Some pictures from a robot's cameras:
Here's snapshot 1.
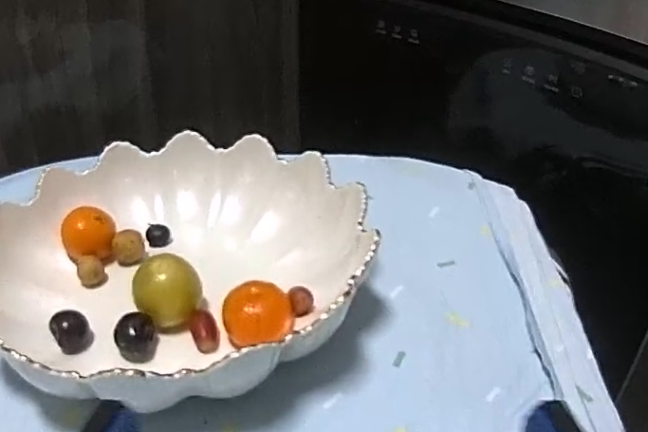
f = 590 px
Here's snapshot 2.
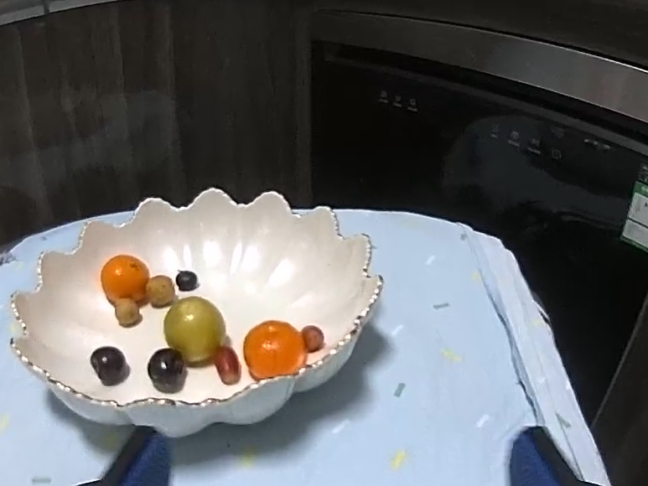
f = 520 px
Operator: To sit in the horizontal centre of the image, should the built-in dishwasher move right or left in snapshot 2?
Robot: left
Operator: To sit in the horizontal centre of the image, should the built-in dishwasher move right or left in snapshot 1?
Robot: left
